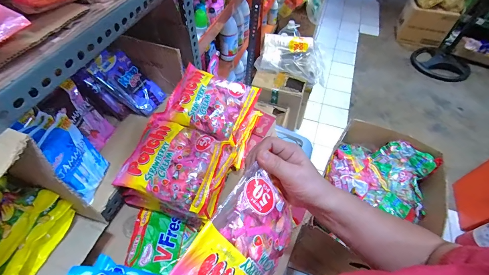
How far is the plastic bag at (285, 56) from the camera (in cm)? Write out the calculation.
Edges: (255, 62), (324, 83)
Actual size ≈ 42.4 cm
Size in the image = √((324 - 255)² + (83 - 62)²) = 72 px
Focal length ≈ 250 px
Distance from the camera = focal length · actual size / size in the image = 250 · 42.4 / 72 = 147.2 cm
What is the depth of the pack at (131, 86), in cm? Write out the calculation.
Edges: (99, 54), (155, 109)
Actual size ≈ 18.2 cm
Size in the image = √((155 - 99)² + (109 - 54)²) = 78 px
Distance from the camera = focal length · actual size / size in the image = 250 · 18.2 / 78 = 58.3 cm
